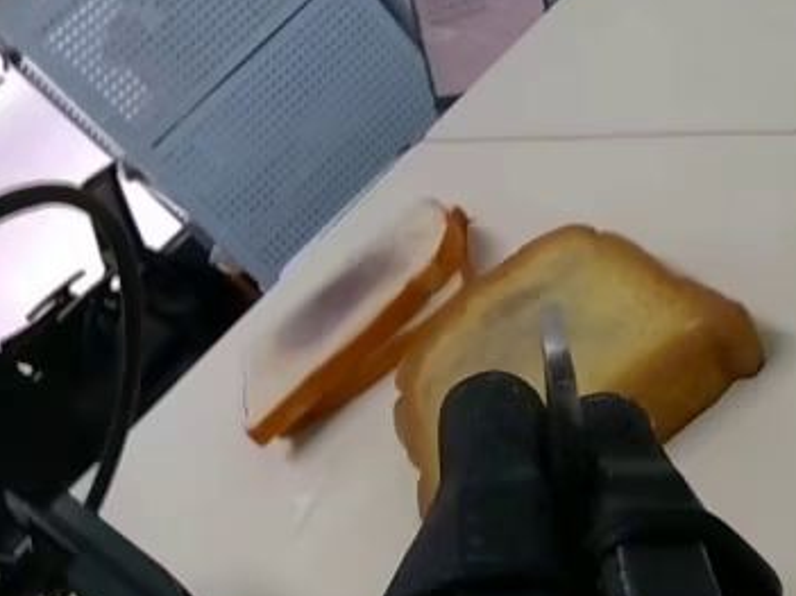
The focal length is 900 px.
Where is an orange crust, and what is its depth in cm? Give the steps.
Pixel: (348, 361)
Endpoints: (285, 434), (466, 231)
Size in pixels = √((466 - 285)² + (434 - 231)²) = 272 px
Actual size ≈ 12.8 cm
Depth = focal length × actual size / size in pixels = 900 × 12.8 / 272 = 42.4 cm
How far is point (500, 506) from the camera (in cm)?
7.2
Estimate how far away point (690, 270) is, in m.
0.305
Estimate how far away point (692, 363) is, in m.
0.245
